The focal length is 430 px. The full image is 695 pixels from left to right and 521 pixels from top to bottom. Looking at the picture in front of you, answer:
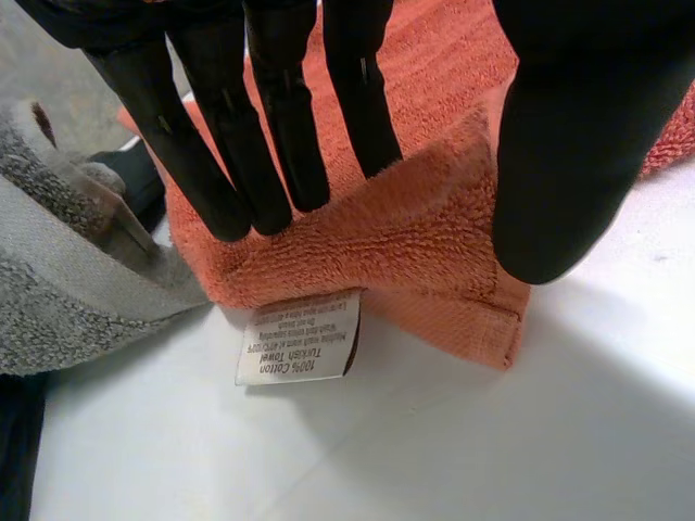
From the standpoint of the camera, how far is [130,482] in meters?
0.16

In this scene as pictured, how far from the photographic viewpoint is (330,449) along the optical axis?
0.13 m

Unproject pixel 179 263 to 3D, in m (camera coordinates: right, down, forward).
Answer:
(-0.095, -0.001, 0.239)

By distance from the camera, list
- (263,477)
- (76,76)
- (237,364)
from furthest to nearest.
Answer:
1. (76,76)
2. (237,364)
3. (263,477)

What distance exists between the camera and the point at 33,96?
476mm

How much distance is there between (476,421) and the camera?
11.3cm

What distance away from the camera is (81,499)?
0.533ft

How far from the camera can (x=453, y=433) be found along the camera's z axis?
114mm

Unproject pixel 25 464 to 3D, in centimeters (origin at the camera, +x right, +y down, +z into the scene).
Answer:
(-13.9, 8.6, 18.2)

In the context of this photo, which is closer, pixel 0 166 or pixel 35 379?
pixel 0 166

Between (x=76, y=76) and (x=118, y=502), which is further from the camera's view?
(x=76, y=76)

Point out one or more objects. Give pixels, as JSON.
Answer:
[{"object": "towel", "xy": [433, 238]}, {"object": "white care label", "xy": [299, 338]}]

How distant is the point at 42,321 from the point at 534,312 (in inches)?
7.36

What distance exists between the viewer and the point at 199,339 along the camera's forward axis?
0.19 meters

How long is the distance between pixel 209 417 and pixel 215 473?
2.3 centimetres

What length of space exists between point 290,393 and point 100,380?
0.11 metres

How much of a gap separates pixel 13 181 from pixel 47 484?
0.408ft

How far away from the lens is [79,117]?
1.659 feet
